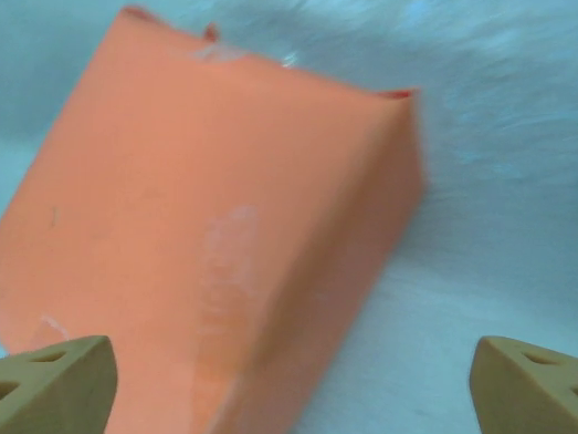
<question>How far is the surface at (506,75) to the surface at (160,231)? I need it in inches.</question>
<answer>They're about 6.3 inches apart.</answer>
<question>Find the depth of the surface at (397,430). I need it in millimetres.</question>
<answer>Close to 173 millimetres.</answer>
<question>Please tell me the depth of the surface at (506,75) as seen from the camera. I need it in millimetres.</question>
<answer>It's roughly 187 millimetres from the lens.</answer>
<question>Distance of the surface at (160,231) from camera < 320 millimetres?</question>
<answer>Yes.</answer>
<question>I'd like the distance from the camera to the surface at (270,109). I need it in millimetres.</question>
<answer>It's about 147 millimetres away.</answer>
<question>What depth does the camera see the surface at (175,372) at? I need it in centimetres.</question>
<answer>About 13.9 centimetres from the camera.</answer>
